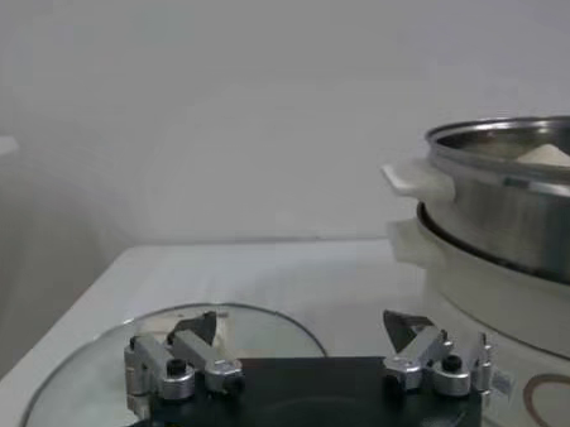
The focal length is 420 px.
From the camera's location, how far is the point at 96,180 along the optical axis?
27.70 inches

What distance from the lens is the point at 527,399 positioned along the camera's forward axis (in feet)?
0.960

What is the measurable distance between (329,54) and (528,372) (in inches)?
19.85

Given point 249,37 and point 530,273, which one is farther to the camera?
point 249,37

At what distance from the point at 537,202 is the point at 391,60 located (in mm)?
442

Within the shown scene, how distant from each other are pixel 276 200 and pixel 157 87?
262 mm

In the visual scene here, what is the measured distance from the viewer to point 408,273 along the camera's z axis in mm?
602

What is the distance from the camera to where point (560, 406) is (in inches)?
10.99

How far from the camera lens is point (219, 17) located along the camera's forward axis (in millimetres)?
618

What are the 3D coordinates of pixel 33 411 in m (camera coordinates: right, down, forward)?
(-0.231, 0.181, 0.371)

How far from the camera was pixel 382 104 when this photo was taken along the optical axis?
66.0 cm

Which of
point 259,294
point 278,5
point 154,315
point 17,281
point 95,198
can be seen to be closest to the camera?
point 154,315

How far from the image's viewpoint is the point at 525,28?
2.032ft

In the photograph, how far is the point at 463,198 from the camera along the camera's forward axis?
0.309m

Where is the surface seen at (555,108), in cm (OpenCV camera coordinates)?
(42.7, -16.6, 65.9)

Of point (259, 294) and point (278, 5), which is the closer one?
point (259, 294)

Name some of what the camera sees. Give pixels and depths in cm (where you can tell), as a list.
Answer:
- steamer (554, 205): 25.1 cm
- glass cover (91, 384)

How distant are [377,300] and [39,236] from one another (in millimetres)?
602
